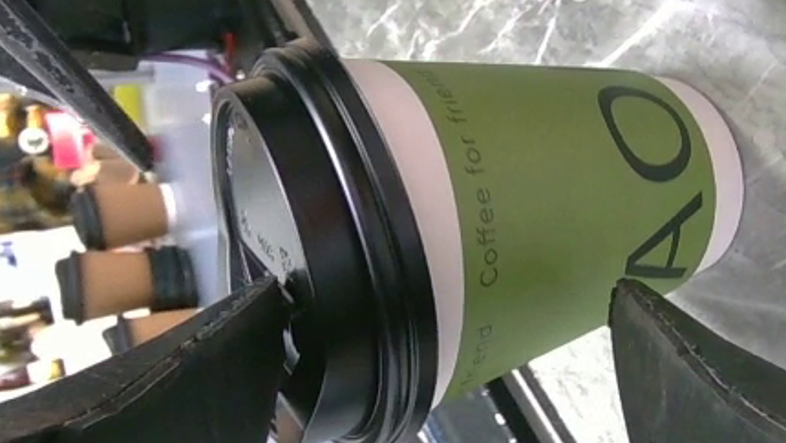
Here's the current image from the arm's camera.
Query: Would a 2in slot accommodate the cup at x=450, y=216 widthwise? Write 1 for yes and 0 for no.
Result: 0
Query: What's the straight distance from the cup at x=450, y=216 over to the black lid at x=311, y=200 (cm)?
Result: 2.5cm
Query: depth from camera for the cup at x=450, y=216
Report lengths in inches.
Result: 5.2in
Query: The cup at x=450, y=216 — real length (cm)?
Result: 11.7cm
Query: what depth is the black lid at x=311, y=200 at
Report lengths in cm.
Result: 12.6cm
